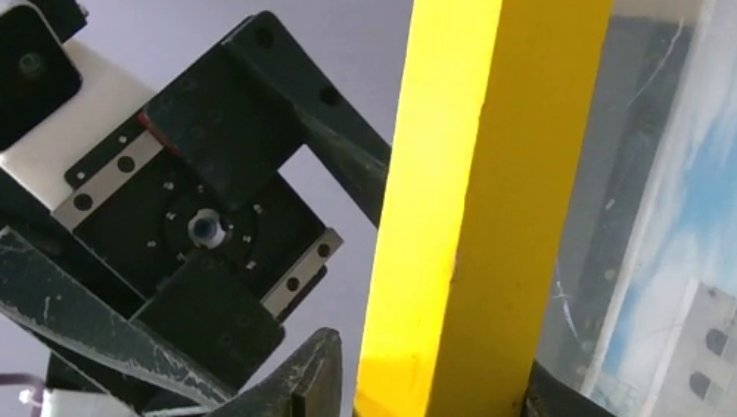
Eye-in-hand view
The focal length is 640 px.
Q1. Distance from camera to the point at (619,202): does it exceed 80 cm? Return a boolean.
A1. false

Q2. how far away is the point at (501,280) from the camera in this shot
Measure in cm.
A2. 9 cm

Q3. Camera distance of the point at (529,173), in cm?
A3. 9 cm

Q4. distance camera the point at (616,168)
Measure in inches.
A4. 20 in

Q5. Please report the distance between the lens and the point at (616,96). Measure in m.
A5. 0.50 m

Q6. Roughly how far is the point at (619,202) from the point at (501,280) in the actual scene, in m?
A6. 0.46 m

